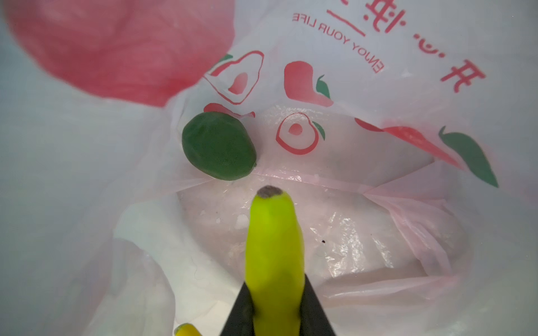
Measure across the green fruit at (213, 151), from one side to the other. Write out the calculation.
Real span ≈ 6.7 cm
Opposite edges: (196, 167), (243, 125)
Span in pixels = √((243 − 196)² + (167 − 125)²) = 63 px
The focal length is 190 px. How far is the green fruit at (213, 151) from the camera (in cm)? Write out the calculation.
Distance from the camera = focal length × real span / span in pixels = 190 × 6.7 / 63 = 20.2 cm
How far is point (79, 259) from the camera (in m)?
0.271
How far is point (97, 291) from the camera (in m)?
0.257
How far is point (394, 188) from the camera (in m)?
0.205
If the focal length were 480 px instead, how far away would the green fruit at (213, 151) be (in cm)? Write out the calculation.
Distance from the camera = focal length × real span / span in pixels = 480 × 6.7 / 63 = 51.0 cm
